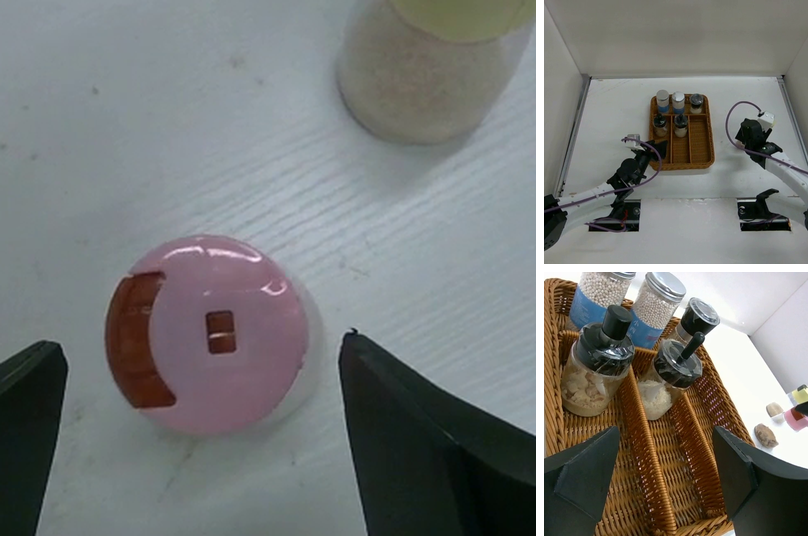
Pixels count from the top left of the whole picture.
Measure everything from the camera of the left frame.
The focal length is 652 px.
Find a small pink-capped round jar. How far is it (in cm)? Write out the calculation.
Position in the image: (216, 332)
Edges: (106, 335), (314, 335)
Span in the image = 314 − 106 = 208 px
Actual span ≈ 4.9 cm
Distance from the camera = focal length × actual span / span in the image = 652 × 4.9 / 208 = 15.4 cm
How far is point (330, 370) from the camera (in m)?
0.25
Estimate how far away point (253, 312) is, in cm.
15.0
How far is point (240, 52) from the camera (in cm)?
26.9
